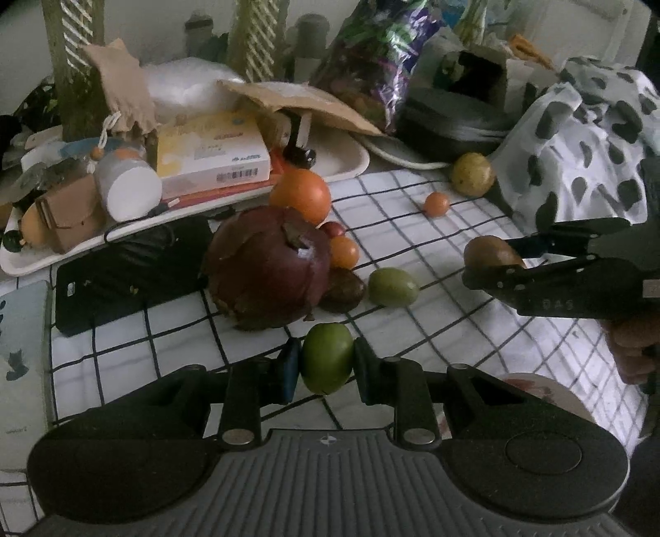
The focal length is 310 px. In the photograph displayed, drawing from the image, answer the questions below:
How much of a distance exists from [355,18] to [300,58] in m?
0.319

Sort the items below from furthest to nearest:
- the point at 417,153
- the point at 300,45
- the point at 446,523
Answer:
the point at 300,45 → the point at 417,153 → the point at 446,523

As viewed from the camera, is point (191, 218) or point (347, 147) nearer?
point (191, 218)

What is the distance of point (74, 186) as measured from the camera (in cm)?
18.0

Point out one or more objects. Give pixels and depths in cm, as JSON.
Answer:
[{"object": "yellow box", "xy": [215, 151], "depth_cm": 26.5}, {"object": "big dark red fruit", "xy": [268, 267], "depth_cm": 15.8}, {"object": "white tray", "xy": [338, 163], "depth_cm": 33.0}, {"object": "small green fruit", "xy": [327, 364], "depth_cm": 13.6}]

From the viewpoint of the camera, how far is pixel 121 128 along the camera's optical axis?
198 millimetres

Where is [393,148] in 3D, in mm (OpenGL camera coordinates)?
(84, 160, -360)

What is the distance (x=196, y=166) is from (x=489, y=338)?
0.298 meters

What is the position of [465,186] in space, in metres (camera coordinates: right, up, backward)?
(0.166, 0.105, -0.331)

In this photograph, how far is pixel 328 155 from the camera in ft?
1.111

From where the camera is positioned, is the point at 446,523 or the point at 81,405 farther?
the point at 81,405

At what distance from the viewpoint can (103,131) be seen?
0.613 feet

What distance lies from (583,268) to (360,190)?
22.9 centimetres

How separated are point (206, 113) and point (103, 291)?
22.4cm

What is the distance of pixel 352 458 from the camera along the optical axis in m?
0.054

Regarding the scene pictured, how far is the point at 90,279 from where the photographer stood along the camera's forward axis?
0.186 meters

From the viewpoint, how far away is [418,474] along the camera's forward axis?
48mm

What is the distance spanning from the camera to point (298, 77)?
607 millimetres
